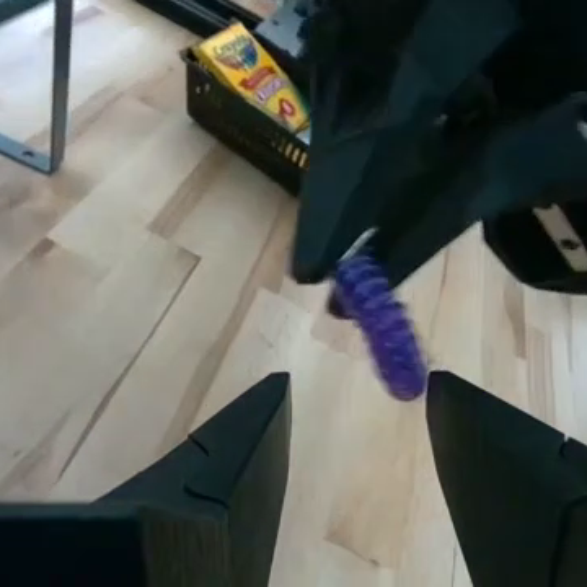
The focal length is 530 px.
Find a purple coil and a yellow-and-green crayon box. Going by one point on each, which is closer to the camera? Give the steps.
Purple coil: pixel (369, 302), depth ~ 12.1 cm
Yellow-and-green crayon box: pixel (232, 54), depth ~ 42.4 cm
Depths: 12.1 < 42.4
Answer: purple coil
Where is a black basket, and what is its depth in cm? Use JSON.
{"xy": [229, 116], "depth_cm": 42.3}
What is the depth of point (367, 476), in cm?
30.7
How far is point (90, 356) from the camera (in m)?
0.284
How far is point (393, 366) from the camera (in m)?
0.134
